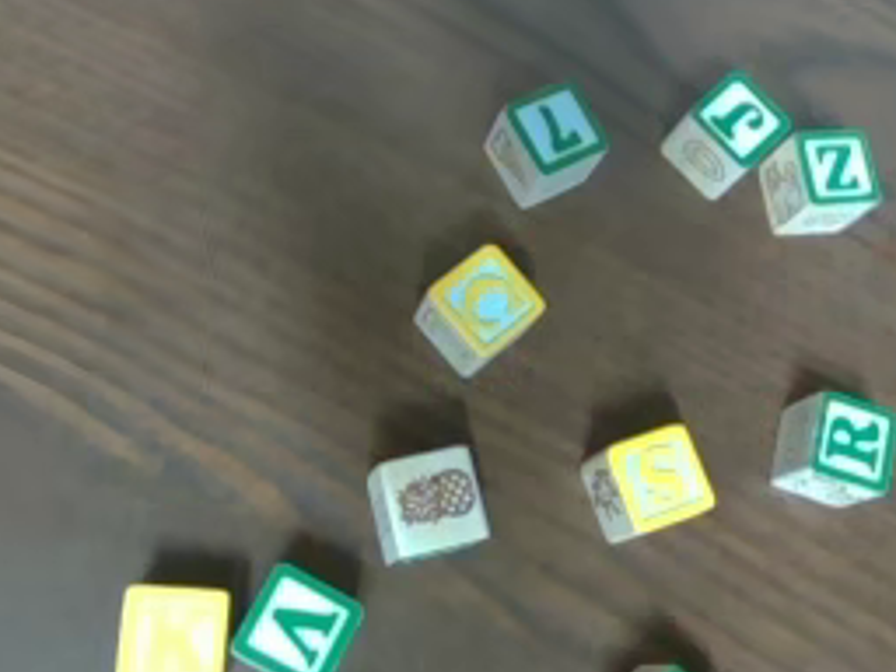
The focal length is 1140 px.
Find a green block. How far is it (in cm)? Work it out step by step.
Pixel: (302, 624)
Endpoints: (252, 605), (341, 654)
Span in the image = sqrt((341 - 252)^2 + (654 - 605)^2) = 102 px
Real span: about 3.0 cm
Depth = focal length * real span / span in the image = 1140 * 3.0 / 102 = 33.5 cm
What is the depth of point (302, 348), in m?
0.395
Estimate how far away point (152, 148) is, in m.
0.405
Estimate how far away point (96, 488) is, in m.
0.370
